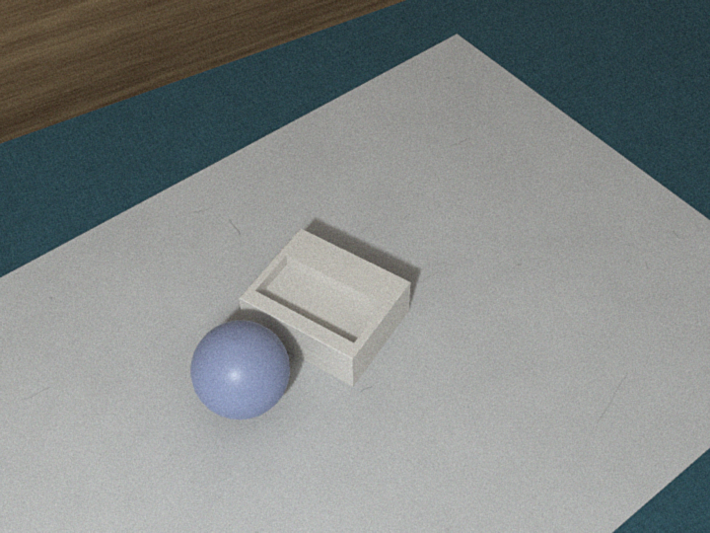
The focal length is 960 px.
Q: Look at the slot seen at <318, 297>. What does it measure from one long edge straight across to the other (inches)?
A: 1.3 inches.
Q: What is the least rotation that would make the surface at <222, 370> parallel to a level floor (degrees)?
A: 36°.
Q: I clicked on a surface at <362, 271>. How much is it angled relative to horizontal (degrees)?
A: 0°.
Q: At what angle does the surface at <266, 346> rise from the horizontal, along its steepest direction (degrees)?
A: 37°.
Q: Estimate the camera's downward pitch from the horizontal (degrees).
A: 52°.
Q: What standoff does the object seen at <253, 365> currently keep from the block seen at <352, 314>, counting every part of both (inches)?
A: 0.4 inches.
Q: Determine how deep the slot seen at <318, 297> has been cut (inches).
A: 0.4 inches.
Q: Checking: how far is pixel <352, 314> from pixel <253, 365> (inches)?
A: 3.3 inches.
